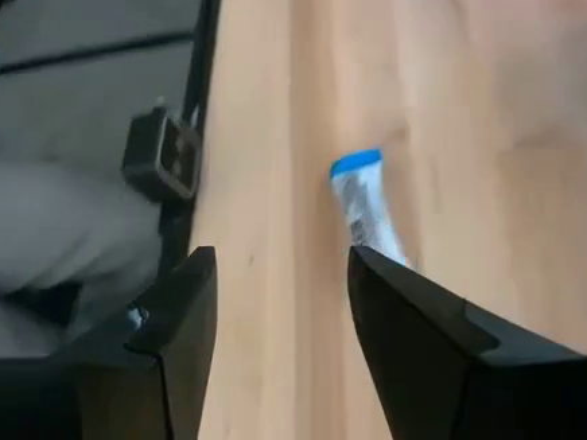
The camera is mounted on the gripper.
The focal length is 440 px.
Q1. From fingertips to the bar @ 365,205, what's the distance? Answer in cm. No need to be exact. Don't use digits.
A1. Fourteen centimetres

